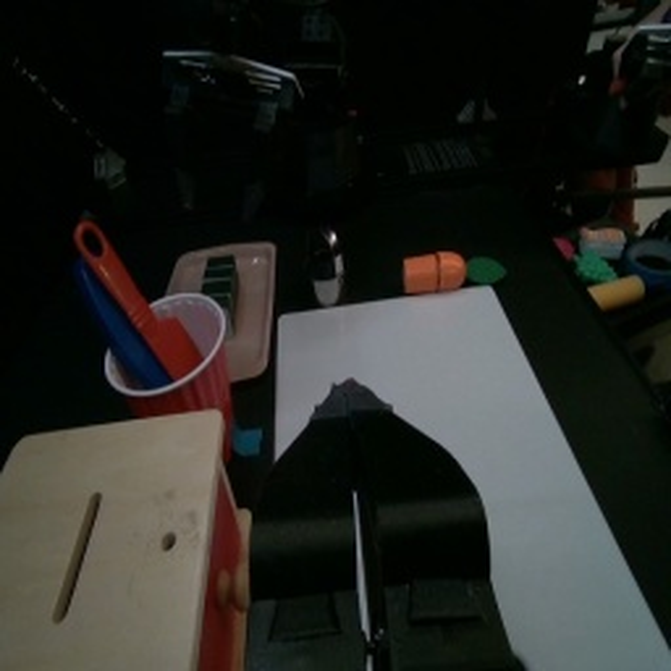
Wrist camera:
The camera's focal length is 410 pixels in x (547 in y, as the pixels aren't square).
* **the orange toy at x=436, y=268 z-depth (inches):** 19
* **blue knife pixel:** x=127, y=321
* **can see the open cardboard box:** No.
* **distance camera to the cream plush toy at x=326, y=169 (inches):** Cream plush toy not found.
